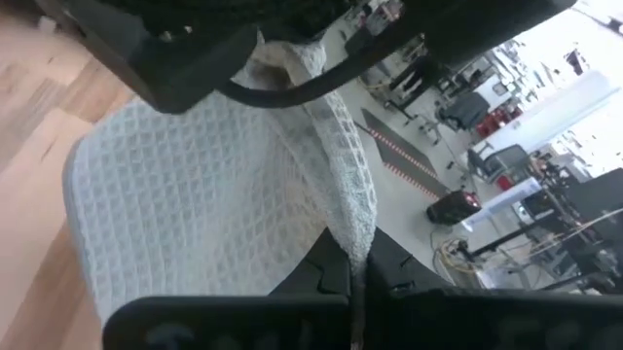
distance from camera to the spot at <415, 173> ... 3.58 meters
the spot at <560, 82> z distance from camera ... 4.45 meters
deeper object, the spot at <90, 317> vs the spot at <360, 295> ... the spot at <90, 317>
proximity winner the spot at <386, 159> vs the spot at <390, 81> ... the spot at <386, 159>
